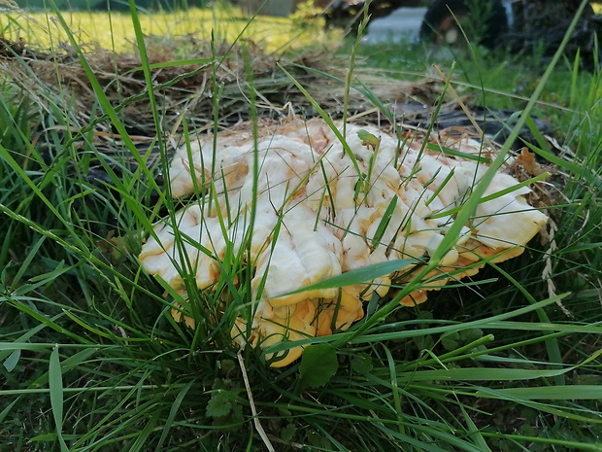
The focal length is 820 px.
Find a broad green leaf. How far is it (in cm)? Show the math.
Location: (358, 275)
Opposite edges: (279, 295), (415, 260)
Span in the image = √((415 − 279)² + (295 − 260)²) = 140 px
Real span ≈ 10.5 cm
Depth = focal length × real span / span in the image = 820 × 10.5 / 140 = 61.5 cm
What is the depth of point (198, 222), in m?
0.822
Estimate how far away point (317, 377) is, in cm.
73.0
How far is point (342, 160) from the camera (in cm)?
80.7
